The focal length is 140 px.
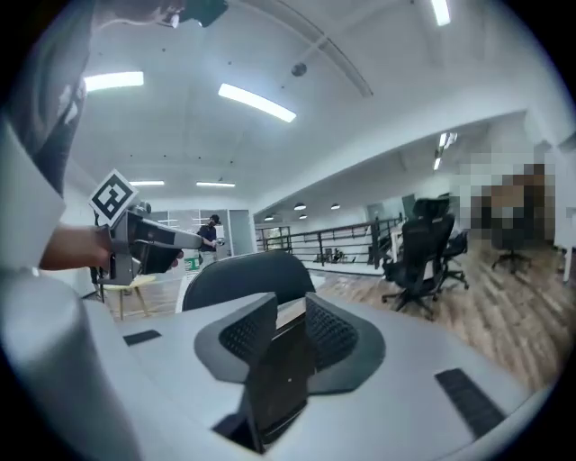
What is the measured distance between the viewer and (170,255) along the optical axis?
17.8 cm

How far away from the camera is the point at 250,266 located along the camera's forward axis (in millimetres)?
426

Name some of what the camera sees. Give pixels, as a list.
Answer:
- backrest (247, 275)

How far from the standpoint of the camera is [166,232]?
0.158 metres

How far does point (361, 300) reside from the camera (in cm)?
161.2

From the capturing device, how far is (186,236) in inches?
7.22

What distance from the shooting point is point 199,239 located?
0.203 metres

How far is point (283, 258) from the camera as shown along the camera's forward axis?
0.481 meters
